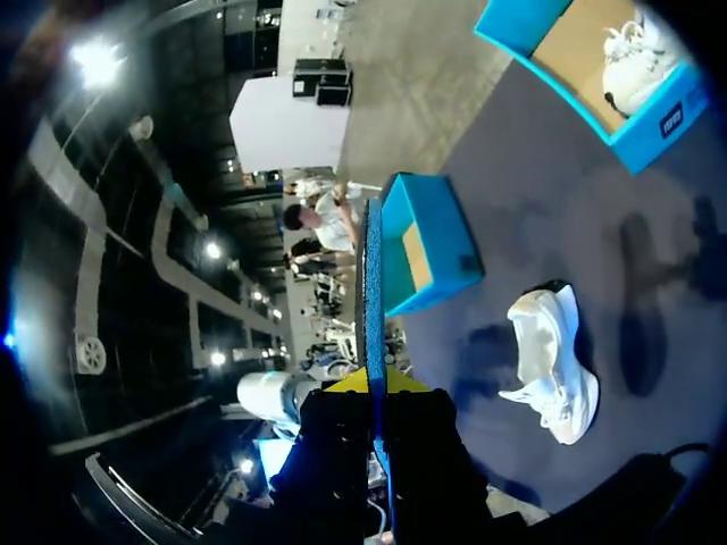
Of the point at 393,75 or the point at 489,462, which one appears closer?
the point at 489,462

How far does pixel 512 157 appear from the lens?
376 mm

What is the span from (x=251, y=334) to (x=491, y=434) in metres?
7.92

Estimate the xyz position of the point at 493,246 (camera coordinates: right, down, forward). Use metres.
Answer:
(0.251, -0.071, 0.482)

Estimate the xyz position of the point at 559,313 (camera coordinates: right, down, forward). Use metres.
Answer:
(0.267, 0.051, 0.279)

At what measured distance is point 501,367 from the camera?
48.1 cm

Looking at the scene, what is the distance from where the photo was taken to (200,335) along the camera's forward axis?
16.879 feet

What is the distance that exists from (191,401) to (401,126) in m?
7.04

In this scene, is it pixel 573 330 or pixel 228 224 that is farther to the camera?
pixel 228 224

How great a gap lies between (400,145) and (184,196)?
20.086ft

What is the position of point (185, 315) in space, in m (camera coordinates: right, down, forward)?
(-5.024, 0.929, 4.654)

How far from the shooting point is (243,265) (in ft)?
23.53

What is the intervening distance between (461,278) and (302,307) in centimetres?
697.4

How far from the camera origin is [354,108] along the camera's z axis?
159.36 inches

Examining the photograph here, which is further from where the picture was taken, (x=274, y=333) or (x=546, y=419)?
(x=274, y=333)

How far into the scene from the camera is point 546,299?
29.2 centimetres

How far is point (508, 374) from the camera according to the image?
0.46 m

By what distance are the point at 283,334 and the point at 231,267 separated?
2839 millimetres

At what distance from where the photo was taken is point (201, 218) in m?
5.60

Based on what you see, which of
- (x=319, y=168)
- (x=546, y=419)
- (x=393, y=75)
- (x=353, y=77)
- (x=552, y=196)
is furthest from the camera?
(x=319, y=168)

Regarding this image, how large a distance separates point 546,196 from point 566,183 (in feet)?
0.16

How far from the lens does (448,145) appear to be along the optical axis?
1.69 metres

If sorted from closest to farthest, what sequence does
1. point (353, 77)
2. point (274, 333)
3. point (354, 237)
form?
point (354, 237)
point (353, 77)
point (274, 333)
